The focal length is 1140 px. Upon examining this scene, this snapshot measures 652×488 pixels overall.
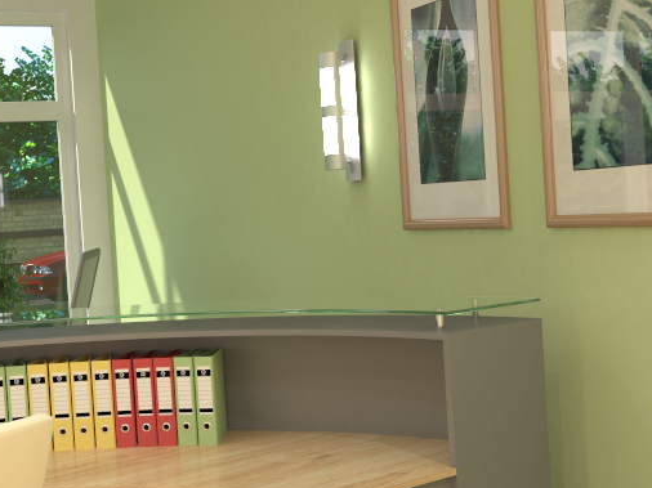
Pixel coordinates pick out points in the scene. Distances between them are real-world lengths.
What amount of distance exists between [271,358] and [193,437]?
0.37 meters

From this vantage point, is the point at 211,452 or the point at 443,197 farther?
the point at 443,197

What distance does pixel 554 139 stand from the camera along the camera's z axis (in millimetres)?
3564

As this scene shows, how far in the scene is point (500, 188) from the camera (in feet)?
12.5

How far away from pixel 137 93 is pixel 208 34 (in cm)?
143

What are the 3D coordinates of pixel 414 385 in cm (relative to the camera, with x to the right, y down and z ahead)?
(27, 44, 354)

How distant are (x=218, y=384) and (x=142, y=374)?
25 centimetres

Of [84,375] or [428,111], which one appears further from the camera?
[428,111]

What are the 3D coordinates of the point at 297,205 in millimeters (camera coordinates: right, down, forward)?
(-137, -182, 5358)

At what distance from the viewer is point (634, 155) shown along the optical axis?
324 centimetres

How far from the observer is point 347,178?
479 centimetres

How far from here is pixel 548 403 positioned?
369 cm

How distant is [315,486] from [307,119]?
8.20 feet

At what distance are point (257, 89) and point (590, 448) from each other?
9.31ft

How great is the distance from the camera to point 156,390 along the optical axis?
3.62 m

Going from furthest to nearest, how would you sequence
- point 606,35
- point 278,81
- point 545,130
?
1. point 278,81
2. point 545,130
3. point 606,35

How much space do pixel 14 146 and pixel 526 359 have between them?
5823mm

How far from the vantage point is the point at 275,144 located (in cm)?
554

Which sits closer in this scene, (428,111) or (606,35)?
(606,35)

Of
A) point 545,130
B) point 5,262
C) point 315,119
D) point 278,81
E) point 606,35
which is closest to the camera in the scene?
point 606,35

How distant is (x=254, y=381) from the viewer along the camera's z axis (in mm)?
3797

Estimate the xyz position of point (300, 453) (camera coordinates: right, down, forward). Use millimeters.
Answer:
(-76, 625, 3405)

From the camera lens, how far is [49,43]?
27.5 ft
